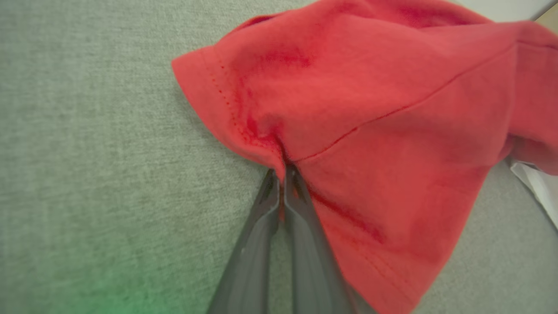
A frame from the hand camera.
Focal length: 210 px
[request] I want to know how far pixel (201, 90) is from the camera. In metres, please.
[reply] 0.084 metres.
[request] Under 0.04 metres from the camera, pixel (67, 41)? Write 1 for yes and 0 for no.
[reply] 0
